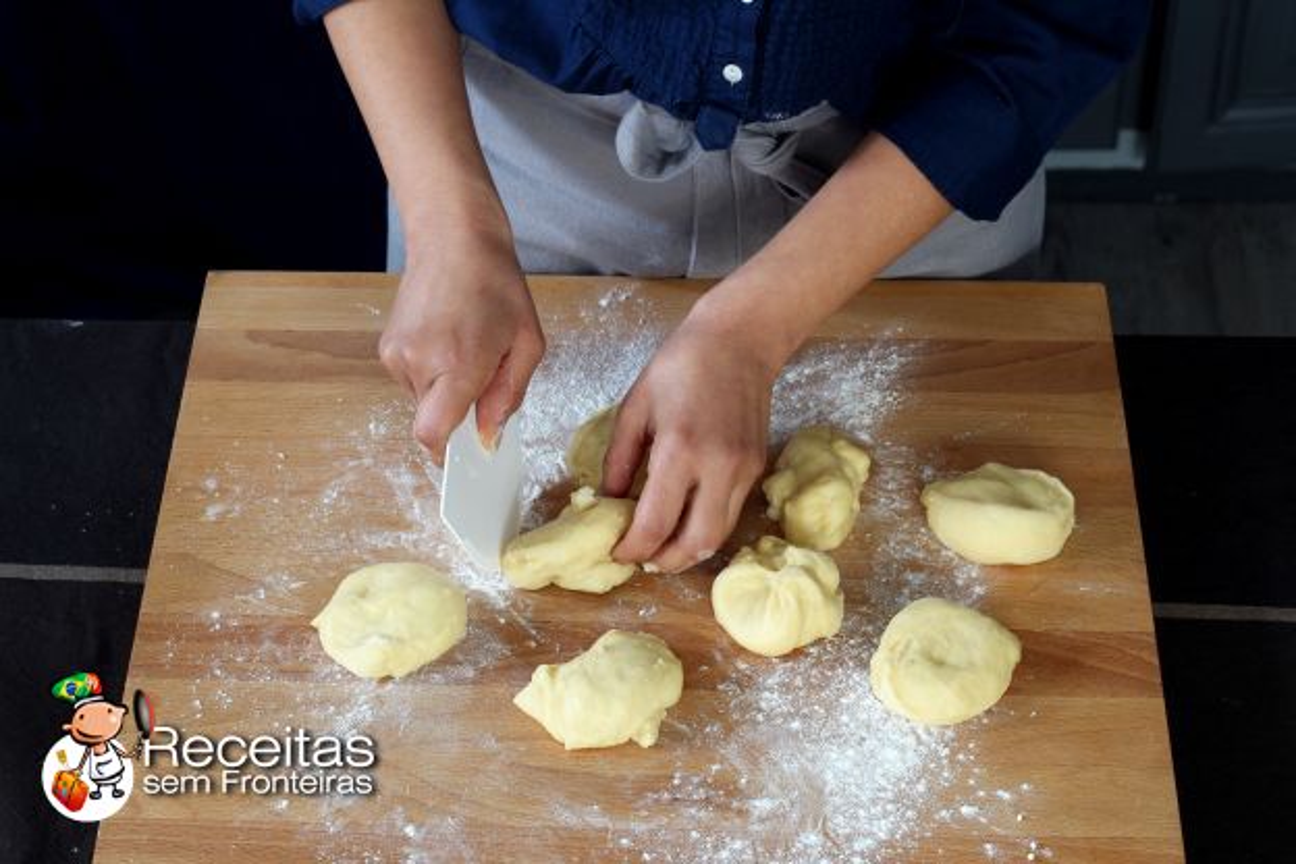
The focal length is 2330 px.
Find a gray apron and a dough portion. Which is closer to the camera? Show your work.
Gray apron: at (676, 183), depth ≈ 138.6 cm
Dough portion: at (605, 692), depth ≈ 117.3 cm
Depths: 117.3 < 138.6
Answer: dough portion
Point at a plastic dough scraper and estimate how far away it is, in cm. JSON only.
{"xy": [482, 491], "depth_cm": 121.7}
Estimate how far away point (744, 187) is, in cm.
137.9
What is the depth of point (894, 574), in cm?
126.5
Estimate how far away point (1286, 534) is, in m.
1.367
